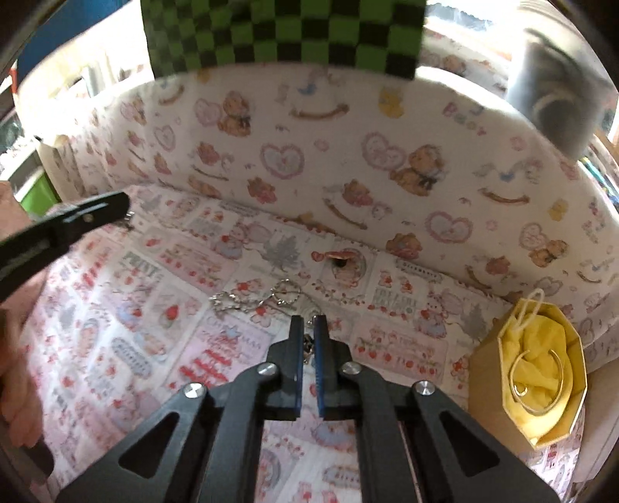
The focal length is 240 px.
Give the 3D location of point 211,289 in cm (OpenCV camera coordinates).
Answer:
(-7.3, 2.2, 16.8)

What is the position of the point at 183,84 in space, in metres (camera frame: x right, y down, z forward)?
(-0.098, -0.139, 0.128)

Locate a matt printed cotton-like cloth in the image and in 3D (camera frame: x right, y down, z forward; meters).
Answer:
(115, 309), at (-0.161, 0.041, 0.148)

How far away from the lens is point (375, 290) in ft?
0.571

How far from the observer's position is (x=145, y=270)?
0.172 metres

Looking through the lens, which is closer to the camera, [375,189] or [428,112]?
[428,112]

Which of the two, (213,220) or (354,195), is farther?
(213,220)

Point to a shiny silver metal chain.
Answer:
(220, 300)

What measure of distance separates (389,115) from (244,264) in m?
0.148

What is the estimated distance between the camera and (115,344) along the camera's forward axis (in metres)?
0.131

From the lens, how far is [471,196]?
0.401 ft

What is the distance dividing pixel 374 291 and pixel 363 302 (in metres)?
0.013

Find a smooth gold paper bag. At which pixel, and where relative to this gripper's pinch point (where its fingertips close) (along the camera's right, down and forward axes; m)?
(491, 387), offset (0.117, 0.044, -0.028)

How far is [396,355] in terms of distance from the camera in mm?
144

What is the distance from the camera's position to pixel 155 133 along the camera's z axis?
0.589ft

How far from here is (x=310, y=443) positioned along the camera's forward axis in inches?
4.33

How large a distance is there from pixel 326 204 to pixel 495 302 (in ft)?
0.593

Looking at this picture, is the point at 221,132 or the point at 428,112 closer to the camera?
the point at 428,112

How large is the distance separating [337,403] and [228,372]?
3.73 inches

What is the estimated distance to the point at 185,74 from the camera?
0.120 m
